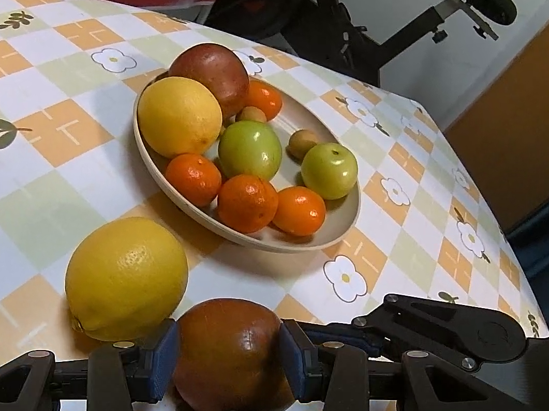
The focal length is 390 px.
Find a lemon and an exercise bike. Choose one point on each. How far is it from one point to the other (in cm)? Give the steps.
Lemon: pixel (127, 276), depth ≈ 16.1 cm
Exercise bike: pixel (265, 0), depth ≈ 118.7 cm
Difference across the image ≈ 87.6 cm
Depth difference = 118.7 - 16.1 = 102.6 cm
Distance = √(difference across the image² + depth difference²) = √(87.6² + 102.6²) = 134.9 cm
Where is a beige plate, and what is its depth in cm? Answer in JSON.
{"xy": [342, 213], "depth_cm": 30.3}
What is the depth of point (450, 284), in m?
0.350
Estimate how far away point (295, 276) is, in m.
0.268
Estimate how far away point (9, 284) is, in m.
0.181
